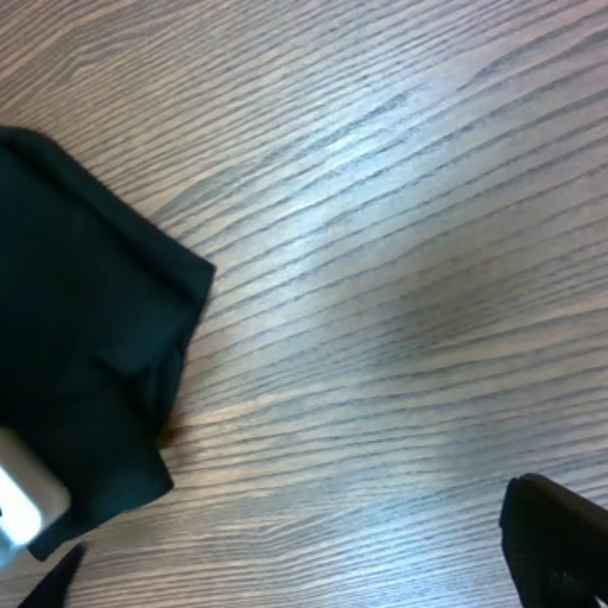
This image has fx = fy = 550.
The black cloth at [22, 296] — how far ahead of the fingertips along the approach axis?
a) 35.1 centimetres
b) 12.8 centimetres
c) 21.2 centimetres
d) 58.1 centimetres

c

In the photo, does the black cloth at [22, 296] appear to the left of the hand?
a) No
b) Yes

b

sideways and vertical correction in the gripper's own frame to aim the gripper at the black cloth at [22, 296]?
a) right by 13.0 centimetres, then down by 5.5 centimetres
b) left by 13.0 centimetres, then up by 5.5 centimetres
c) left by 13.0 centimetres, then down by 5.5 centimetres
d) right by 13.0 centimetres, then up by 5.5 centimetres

c

